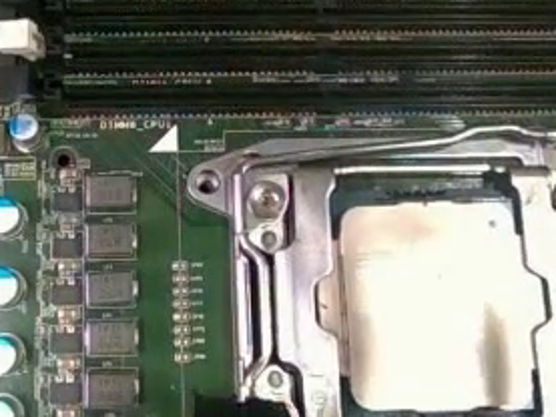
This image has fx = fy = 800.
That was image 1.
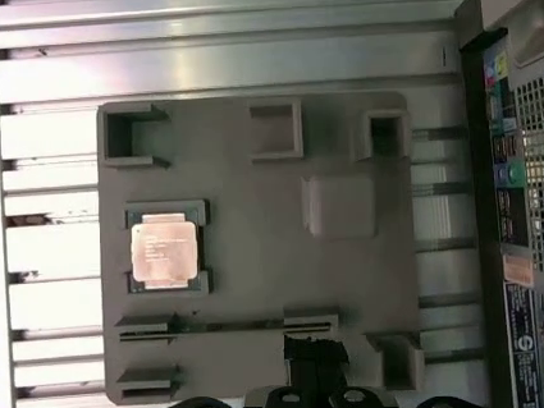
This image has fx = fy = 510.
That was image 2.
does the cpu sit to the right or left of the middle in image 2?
left
